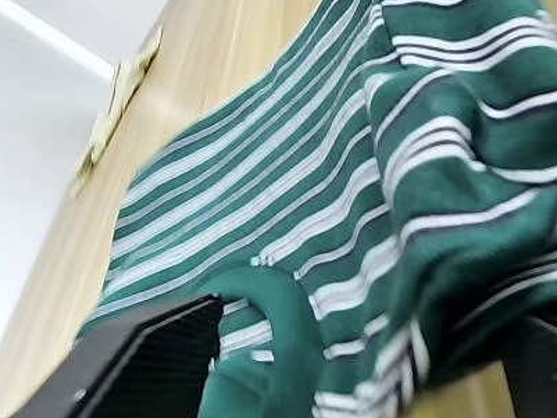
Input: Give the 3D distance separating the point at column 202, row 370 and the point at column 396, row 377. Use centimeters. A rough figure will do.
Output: 4 centimetres
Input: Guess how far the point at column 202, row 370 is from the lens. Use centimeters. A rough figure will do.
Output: 9 centimetres
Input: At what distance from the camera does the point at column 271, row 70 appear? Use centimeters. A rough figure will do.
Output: 27 centimetres
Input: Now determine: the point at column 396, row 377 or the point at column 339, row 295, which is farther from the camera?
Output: The point at column 339, row 295
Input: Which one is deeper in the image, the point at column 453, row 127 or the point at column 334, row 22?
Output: The point at column 334, row 22
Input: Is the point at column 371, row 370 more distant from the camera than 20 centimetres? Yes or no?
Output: No
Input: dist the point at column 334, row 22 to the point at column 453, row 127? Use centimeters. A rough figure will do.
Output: 17 centimetres
